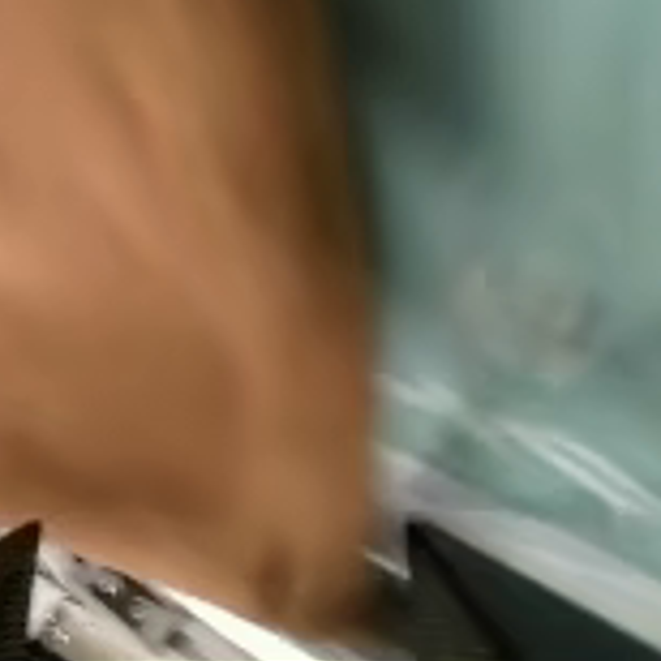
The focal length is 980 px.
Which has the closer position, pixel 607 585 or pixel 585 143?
pixel 585 143

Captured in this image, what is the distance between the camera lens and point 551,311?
0.134m

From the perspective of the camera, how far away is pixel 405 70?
11.4 cm

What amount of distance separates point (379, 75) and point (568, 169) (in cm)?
2.4

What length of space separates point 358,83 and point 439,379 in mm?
57

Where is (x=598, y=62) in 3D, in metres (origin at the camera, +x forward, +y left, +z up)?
(0.101, -0.026, 0.026)

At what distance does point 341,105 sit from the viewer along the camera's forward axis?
0.124 metres

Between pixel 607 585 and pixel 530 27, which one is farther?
pixel 607 585

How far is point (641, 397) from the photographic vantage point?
0.138m

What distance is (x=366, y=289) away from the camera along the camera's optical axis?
0.149 meters

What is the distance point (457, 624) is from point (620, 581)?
32 millimetres

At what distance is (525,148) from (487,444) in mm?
68

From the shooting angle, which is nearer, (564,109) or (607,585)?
(564,109)

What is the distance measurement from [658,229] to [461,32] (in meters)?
0.031

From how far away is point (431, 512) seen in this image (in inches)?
7.93

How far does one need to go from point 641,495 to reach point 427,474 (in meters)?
0.043

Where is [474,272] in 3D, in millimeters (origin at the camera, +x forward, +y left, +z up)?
(136, -19, 8)

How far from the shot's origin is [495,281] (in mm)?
135

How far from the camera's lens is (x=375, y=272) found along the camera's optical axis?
0.147 metres

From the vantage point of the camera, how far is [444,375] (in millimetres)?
159

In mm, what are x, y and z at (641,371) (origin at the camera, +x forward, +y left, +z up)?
(134, -40, -5)
